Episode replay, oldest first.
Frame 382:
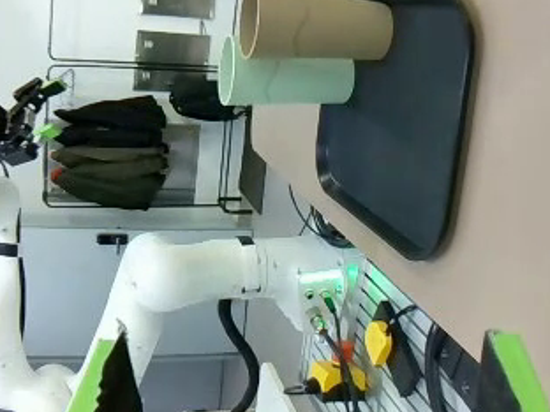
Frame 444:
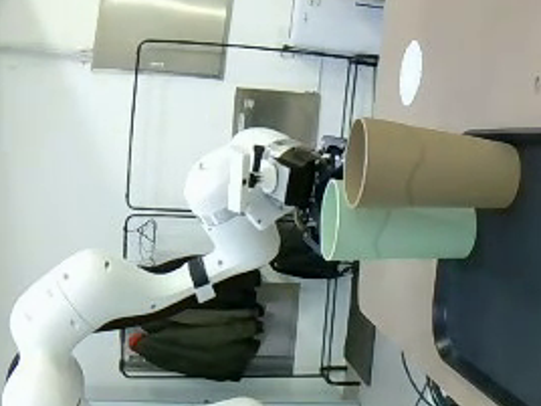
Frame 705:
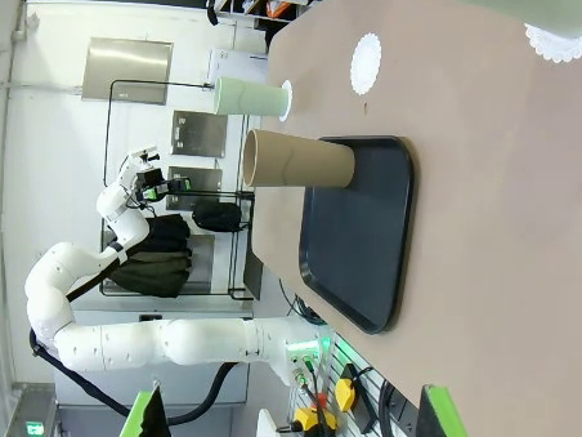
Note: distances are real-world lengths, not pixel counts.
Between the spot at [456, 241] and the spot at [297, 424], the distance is 0.7 m.
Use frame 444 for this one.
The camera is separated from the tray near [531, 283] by 0.6 m.
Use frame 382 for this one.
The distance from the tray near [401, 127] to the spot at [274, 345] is 3.6 m.
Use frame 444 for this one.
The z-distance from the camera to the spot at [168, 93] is 4.4 m.
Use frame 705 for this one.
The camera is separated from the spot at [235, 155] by 4.5 m.
